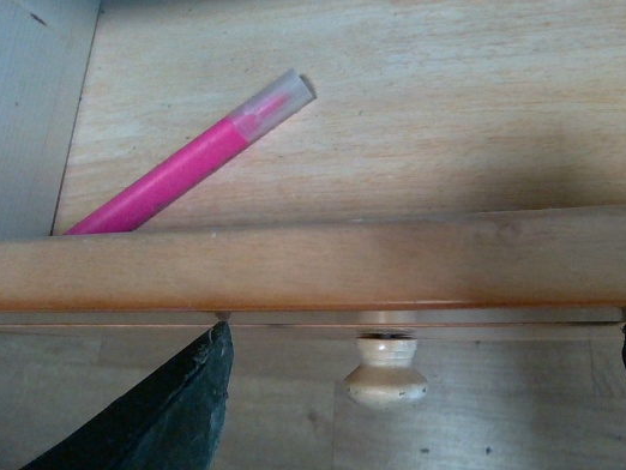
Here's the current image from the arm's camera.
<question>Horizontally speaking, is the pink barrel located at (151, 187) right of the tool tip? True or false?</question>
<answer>false</answer>
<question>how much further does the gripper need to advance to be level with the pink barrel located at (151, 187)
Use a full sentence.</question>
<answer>The approach depth from the fingertips to the pink barrel located at (151, 187) is about 111 mm.</answer>
